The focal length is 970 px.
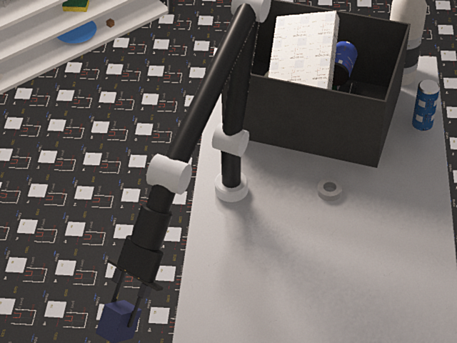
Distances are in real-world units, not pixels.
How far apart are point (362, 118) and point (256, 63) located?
47.3 cm

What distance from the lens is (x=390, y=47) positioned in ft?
8.179

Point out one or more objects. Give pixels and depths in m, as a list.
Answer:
- block [117,321]: 1.875 m
- book [305,48]: 2.389 m

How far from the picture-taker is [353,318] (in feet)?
6.861

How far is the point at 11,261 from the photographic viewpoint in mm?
3185

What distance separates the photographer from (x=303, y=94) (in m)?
2.296

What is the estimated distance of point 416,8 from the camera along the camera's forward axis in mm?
2424

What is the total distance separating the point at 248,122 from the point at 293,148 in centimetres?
13.0

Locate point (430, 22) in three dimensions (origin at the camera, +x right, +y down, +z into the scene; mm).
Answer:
(828, -611, 4000)

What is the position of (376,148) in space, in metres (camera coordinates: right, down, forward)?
(0.357, -0.054, 2.347)

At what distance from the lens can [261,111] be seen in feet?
7.808

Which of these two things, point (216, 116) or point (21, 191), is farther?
point (21, 191)

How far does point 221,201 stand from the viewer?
7.630 feet

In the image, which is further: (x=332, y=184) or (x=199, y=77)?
(x=199, y=77)

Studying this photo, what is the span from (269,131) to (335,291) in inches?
18.76

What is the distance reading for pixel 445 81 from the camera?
3752 mm

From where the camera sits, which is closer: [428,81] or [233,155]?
[233,155]

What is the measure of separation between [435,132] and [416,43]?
0.234 meters
